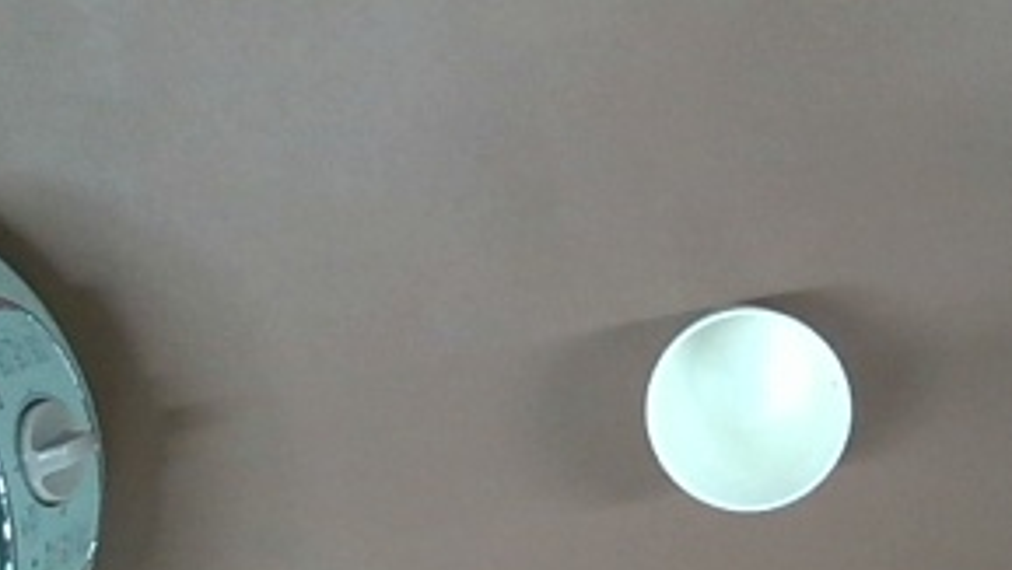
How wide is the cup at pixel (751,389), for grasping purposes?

3.0in

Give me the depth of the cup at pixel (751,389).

20.4in

